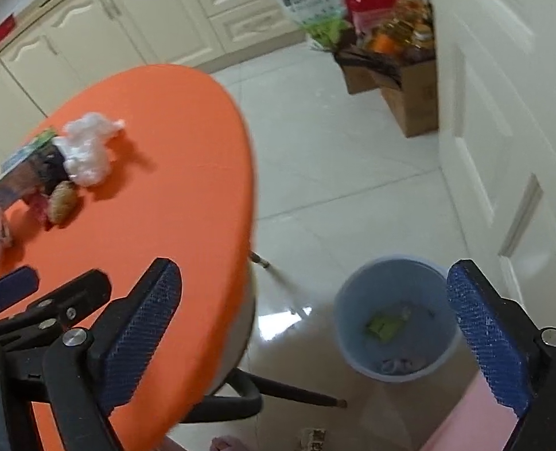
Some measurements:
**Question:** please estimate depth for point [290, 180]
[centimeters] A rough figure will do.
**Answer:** 116 centimeters

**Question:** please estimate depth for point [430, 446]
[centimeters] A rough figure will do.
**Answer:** 31 centimeters

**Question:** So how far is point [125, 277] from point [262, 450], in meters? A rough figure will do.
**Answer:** 0.75 meters

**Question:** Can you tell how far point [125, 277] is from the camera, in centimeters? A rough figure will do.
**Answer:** 27 centimeters

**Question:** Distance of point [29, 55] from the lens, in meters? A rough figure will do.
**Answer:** 1.36 meters

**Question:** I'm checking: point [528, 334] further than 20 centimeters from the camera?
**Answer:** no

